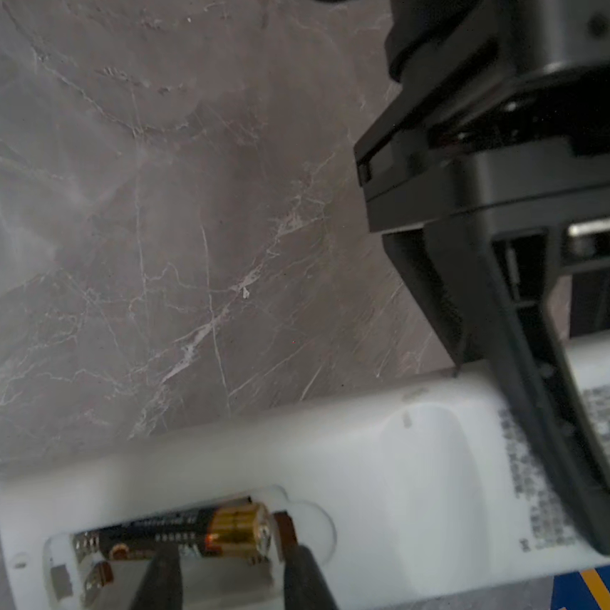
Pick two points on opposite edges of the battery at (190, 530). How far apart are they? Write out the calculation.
Actual span ≈ 4.2 cm
Edges: (98, 529), (272, 531)
Span in pixels = √((272 - 98)² + (531 - 529)²) = 174 px
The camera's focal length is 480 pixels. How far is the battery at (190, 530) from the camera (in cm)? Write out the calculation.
Depth = focal length · actual span / span in pixels = 480 · 4.2 / 174 = 11.6 cm
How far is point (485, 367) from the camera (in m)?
0.11
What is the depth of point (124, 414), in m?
0.31
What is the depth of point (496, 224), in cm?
8.1
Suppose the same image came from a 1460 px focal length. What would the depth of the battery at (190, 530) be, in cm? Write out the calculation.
Depth = focal length · actual span / span in pixels = 1460 · 4.2 / 174 = 35.2 cm
